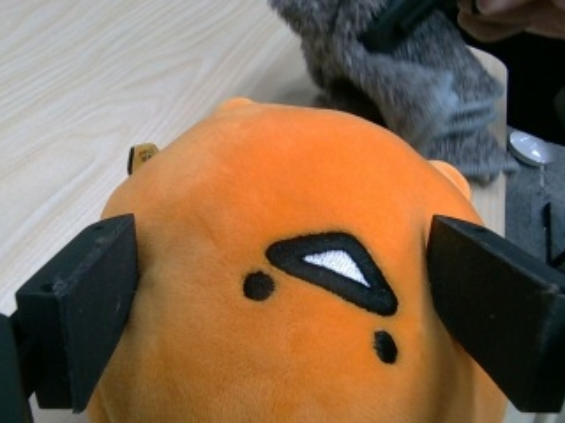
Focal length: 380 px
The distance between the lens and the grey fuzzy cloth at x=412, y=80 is 20.3cm.
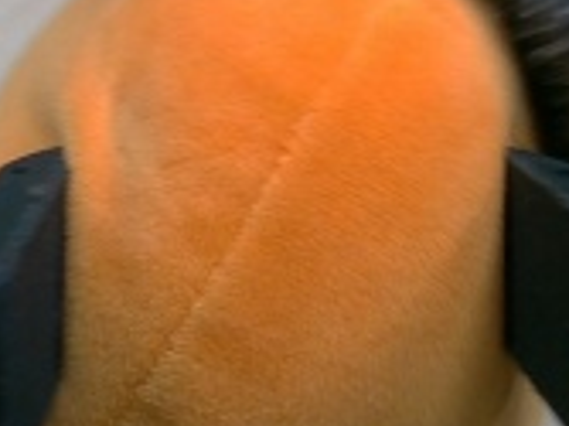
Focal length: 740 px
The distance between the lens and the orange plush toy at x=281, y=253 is 8.2cm.
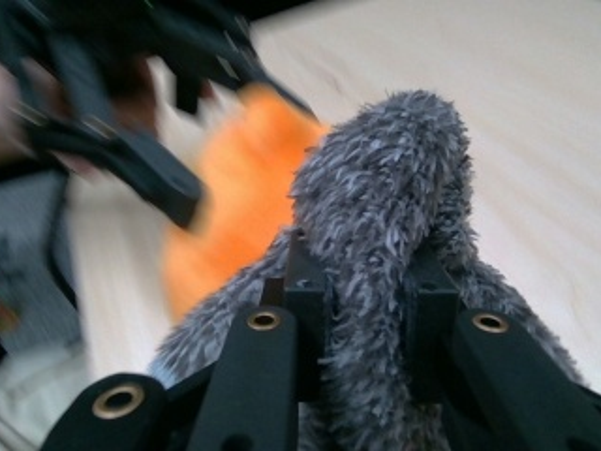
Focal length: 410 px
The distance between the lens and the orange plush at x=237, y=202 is 12.5cm.
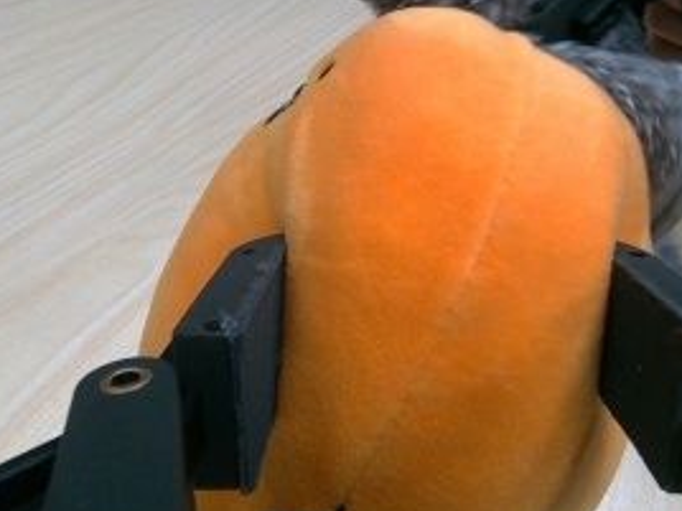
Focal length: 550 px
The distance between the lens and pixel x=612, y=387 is 8.0cm.
